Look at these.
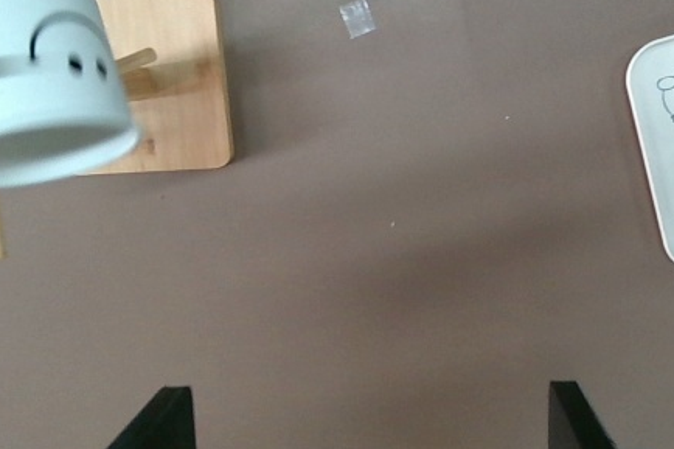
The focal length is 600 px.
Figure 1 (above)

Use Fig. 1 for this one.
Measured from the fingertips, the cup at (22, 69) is 22.0 centimetres away.
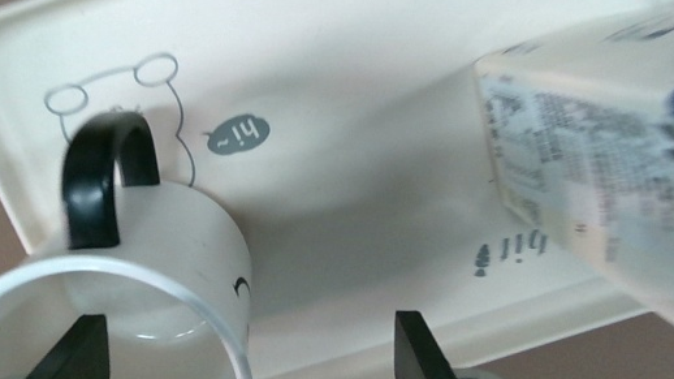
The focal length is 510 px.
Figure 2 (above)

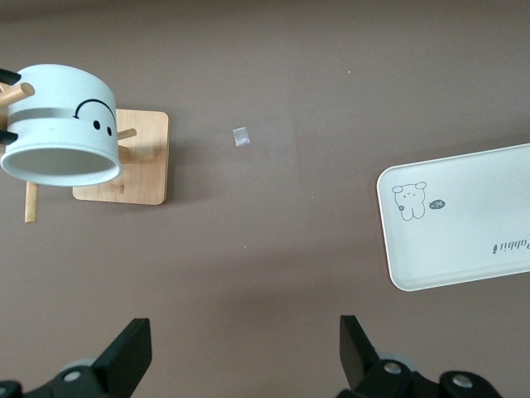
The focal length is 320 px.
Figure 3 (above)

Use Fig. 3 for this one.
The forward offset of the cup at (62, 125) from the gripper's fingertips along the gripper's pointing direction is 11.0 centimetres.
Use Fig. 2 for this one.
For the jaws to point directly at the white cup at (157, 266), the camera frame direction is up.
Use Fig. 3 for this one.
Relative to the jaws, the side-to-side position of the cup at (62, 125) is 16.0 centimetres to the left.
